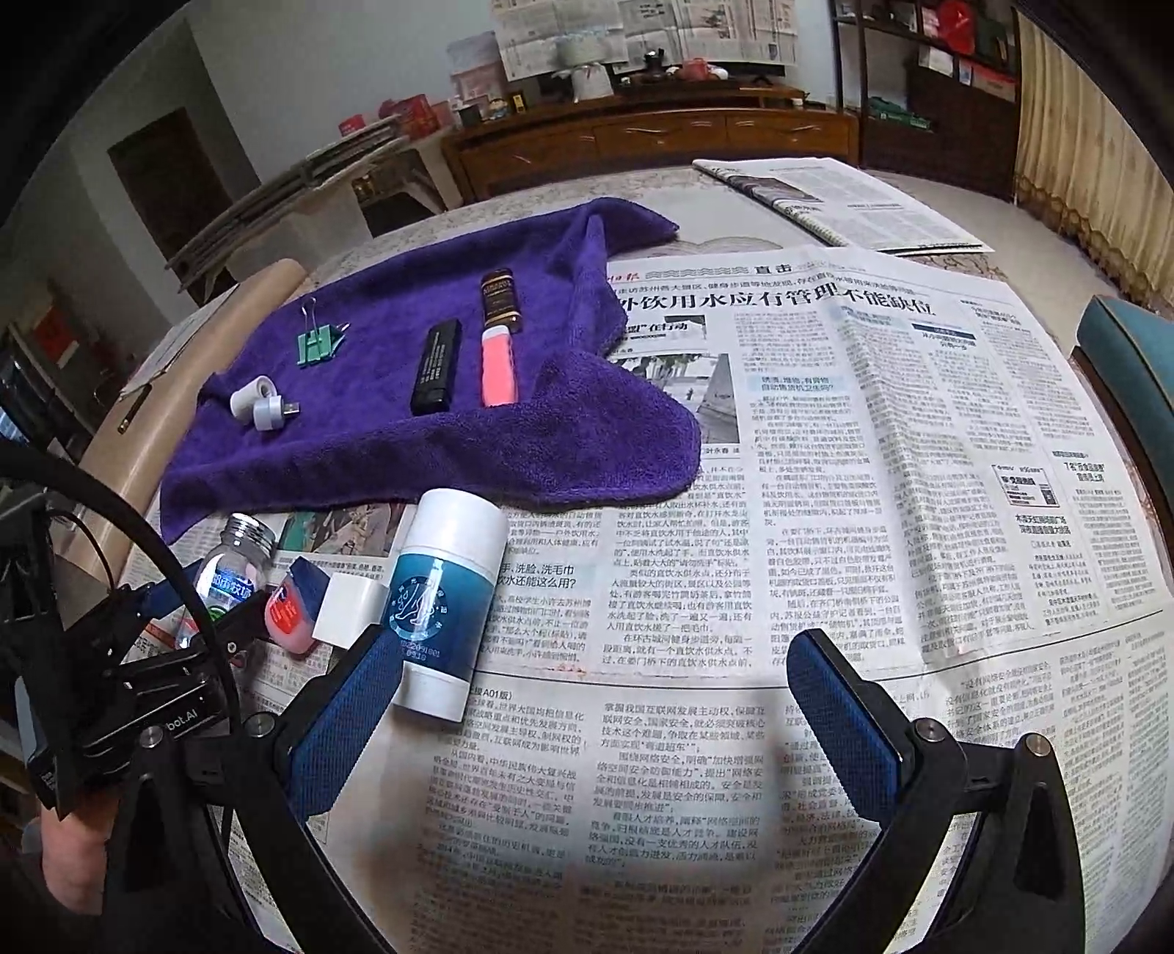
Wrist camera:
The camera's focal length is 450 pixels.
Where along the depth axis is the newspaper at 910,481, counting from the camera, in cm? Depth: 15 cm.
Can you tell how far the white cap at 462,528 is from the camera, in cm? 15 cm.
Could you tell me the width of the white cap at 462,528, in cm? I'd estimate 3 cm.
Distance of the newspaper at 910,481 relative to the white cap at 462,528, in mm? Somewhere around 172 mm.
